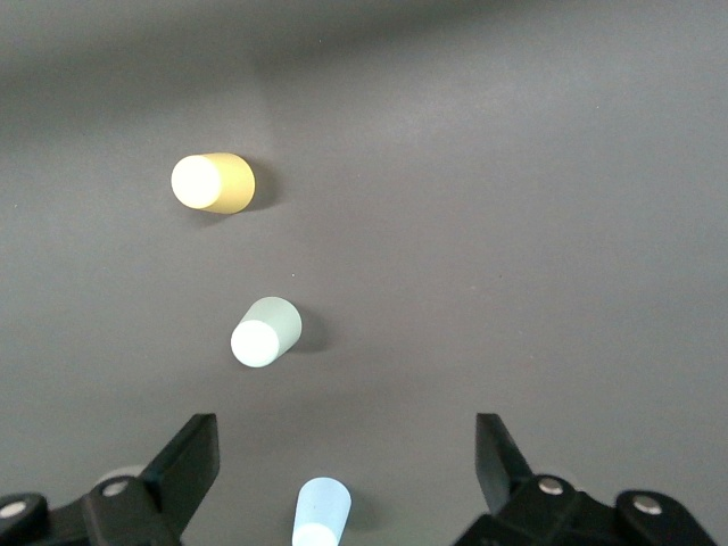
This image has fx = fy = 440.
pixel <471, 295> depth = 0.572 metres
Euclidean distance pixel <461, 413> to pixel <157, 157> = 0.524 metres
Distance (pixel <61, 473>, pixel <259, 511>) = 0.298 metres
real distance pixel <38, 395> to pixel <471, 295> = 0.625 metres
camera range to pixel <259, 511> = 0.642 metres
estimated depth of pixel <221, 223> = 0.570 metres
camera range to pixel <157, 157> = 0.558 metres
